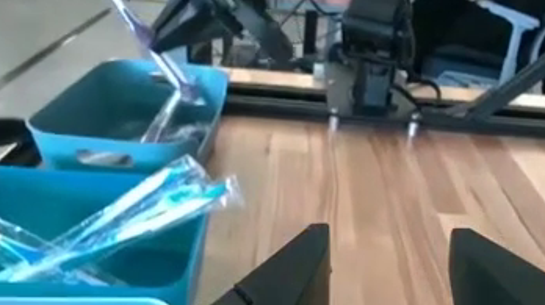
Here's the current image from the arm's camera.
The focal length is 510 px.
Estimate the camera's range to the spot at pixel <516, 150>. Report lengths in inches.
25.2in
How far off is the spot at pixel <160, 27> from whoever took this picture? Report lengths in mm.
467mm
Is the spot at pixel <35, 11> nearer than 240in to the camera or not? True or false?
true
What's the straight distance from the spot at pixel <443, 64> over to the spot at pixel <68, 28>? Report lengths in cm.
310.3cm
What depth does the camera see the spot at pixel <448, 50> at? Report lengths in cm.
219.0cm
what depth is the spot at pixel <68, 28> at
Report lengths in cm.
419.1cm
